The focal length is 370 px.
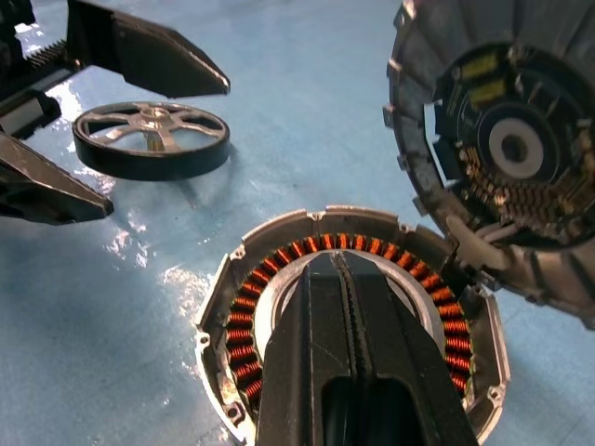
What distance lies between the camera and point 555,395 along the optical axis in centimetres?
12.8

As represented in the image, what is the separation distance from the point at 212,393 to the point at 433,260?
3.54 inches

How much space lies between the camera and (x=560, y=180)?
0.08 m

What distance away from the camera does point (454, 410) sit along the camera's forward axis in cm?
5.7

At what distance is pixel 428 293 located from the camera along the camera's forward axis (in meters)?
0.13

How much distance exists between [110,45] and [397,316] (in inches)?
6.50

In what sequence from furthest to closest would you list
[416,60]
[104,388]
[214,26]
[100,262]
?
1. [214,26]
2. [100,262]
3. [104,388]
4. [416,60]

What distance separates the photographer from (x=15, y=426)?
0.13 m

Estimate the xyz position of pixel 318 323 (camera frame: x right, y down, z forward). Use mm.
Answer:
(5, 19, 70)

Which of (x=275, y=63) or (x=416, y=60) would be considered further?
(x=275, y=63)

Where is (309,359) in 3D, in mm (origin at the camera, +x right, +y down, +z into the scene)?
(3, 23, 63)

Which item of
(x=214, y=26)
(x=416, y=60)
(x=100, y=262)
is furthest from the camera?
(x=214, y=26)

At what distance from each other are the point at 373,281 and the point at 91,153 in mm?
160

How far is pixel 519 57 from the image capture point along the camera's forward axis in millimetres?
77

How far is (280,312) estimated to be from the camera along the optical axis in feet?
0.40

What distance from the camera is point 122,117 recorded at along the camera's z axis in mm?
206

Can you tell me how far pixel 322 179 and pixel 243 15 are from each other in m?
0.30

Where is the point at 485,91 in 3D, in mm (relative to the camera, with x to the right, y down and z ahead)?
(48, -33, 90)

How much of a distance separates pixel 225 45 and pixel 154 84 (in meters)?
0.22

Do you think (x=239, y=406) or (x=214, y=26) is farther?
(x=214, y=26)

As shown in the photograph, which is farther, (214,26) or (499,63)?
(214,26)

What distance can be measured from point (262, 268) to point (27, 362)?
0.10 m

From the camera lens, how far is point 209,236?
0.605 ft
